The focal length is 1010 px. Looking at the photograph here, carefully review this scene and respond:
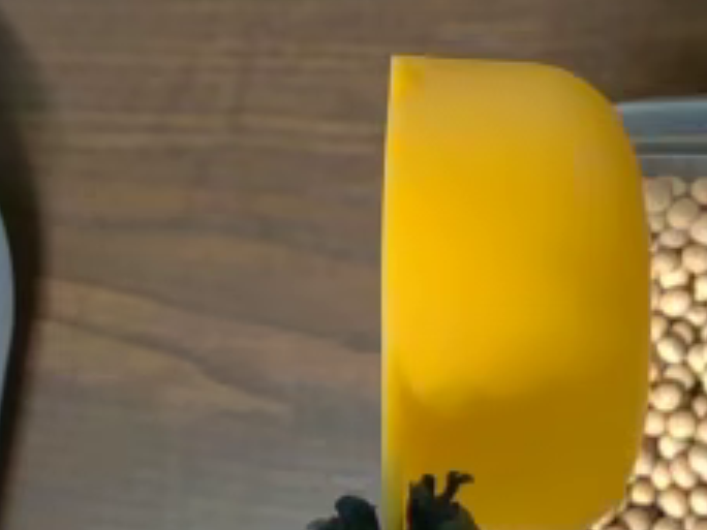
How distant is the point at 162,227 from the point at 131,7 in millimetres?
76

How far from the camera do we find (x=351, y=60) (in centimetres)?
30.4

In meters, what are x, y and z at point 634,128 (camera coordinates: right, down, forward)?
(0.059, -0.029, 0.209)

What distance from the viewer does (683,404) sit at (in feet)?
0.709

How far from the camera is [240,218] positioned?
30.8cm

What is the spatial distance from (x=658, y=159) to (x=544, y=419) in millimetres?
119

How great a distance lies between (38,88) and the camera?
1.111ft

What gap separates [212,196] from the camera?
313 millimetres

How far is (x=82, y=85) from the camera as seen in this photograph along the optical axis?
1.094 feet

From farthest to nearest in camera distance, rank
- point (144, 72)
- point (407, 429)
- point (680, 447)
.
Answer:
point (144, 72) > point (680, 447) > point (407, 429)

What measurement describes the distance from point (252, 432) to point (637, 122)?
149 mm

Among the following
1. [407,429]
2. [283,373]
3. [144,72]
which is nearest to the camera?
[407,429]

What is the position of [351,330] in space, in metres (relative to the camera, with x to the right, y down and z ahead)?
(0.000, 0.019, 0.292)

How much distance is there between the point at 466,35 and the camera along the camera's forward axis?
29.3 cm

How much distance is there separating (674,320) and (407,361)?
0.129 m

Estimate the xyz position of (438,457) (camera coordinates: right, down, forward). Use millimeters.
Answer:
(9, 20, 107)

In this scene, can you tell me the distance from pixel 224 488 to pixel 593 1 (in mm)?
176

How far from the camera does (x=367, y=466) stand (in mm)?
286

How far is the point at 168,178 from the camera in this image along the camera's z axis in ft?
1.044

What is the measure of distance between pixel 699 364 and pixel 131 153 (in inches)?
7.47

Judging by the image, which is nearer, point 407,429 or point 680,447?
point 407,429
